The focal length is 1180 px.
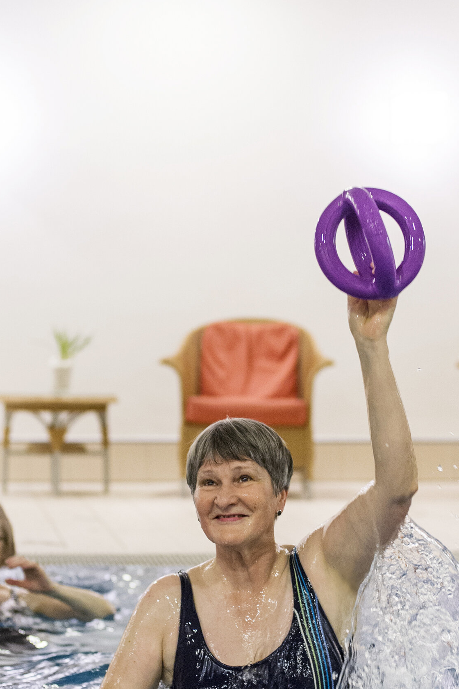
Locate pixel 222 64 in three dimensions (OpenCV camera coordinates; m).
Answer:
(-0.05, -2.05, 8.74)

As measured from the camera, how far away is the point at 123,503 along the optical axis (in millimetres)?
7279

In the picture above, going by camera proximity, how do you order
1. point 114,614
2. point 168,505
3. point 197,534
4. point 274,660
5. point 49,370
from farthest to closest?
point 49,370
point 168,505
point 197,534
point 114,614
point 274,660

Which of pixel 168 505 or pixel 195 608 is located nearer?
pixel 195 608

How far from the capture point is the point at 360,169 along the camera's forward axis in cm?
880

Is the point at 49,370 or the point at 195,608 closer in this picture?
the point at 195,608

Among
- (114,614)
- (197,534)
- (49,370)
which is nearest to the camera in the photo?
(114,614)

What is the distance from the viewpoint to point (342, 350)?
8.77m

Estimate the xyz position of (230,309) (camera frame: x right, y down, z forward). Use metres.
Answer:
(0.01, -0.26, 8.68)

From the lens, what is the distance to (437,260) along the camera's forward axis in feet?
28.8

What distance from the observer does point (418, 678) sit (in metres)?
2.54

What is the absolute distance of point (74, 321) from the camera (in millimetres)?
8585

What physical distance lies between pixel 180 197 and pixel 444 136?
2.02 meters

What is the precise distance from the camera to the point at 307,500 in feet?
25.0

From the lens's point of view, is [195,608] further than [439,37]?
No

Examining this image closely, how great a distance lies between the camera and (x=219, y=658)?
2.13m

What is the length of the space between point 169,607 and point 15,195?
675cm

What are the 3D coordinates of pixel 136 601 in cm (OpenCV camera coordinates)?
(-35, 97, 445)

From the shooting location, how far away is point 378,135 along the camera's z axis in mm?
8818

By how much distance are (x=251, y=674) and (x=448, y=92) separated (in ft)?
24.0

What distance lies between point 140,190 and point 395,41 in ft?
7.21

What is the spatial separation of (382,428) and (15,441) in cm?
688

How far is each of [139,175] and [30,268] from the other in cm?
104
